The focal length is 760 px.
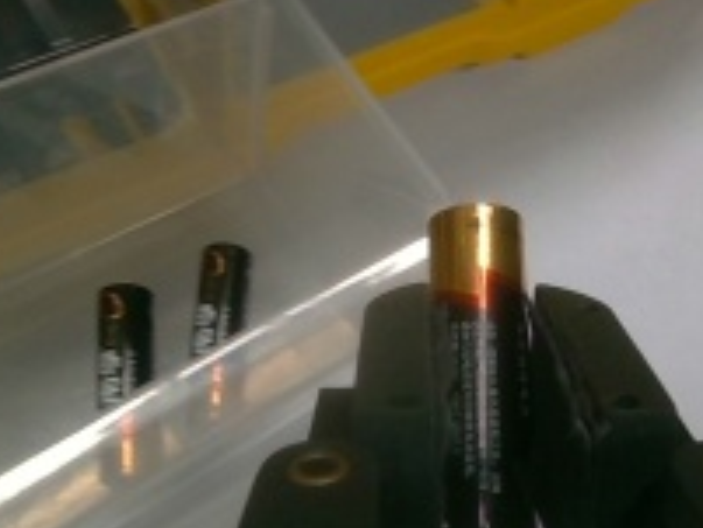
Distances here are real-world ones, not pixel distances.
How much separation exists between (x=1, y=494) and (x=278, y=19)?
0.114 meters

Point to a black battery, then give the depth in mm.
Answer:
[477,393], 91 mm

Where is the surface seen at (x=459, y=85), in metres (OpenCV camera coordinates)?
(0.043, -0.069, 0.298)

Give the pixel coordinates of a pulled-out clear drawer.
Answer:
[43, 260]

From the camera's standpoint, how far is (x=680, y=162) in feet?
0.980

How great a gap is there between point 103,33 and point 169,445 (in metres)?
0.171

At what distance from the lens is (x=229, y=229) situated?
0.837 feet

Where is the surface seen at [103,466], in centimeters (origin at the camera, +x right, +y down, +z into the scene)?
(-3.9, 3.3, 12.3)

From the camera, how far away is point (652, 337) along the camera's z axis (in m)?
0.261

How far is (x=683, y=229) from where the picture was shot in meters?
0.284

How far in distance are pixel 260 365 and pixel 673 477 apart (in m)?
0.080

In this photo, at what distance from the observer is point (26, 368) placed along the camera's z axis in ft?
0.739

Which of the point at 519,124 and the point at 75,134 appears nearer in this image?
the point at 75,134

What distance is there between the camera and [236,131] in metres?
0.212

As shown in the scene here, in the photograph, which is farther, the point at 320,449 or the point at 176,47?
the point at 176,47

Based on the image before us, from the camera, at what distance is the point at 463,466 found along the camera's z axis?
0.089 meters

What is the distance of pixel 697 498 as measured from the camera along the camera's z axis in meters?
0.063

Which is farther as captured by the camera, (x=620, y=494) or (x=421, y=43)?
(x=421, y=43)
